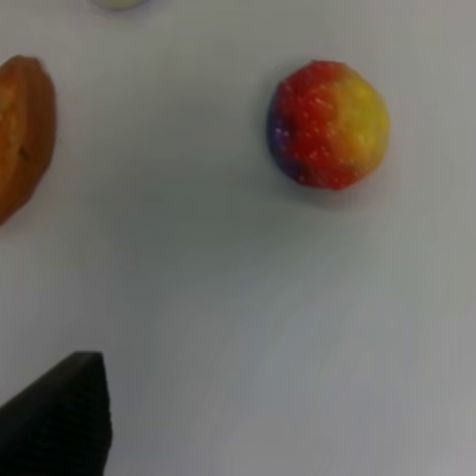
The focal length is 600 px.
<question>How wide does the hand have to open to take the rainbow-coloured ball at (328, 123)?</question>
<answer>0.067 m</answer>
